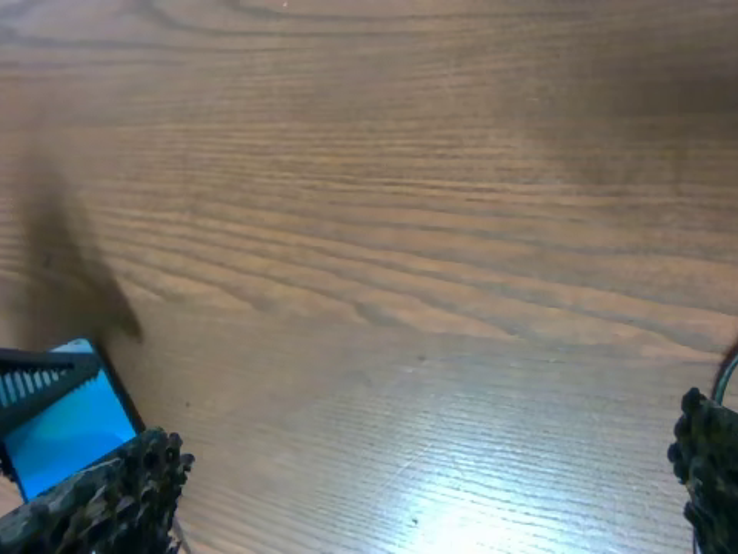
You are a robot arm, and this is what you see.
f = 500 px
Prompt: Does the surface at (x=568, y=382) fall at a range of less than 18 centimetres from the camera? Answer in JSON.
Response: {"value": false}

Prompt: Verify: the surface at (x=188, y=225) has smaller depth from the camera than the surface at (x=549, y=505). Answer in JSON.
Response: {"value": false}

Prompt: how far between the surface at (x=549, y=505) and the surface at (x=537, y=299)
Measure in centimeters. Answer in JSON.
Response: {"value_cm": 11.1}

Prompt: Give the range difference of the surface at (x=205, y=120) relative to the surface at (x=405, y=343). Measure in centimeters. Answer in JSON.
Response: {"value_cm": 8.9}

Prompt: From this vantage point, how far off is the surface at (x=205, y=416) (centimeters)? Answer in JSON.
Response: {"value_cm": 36.5}

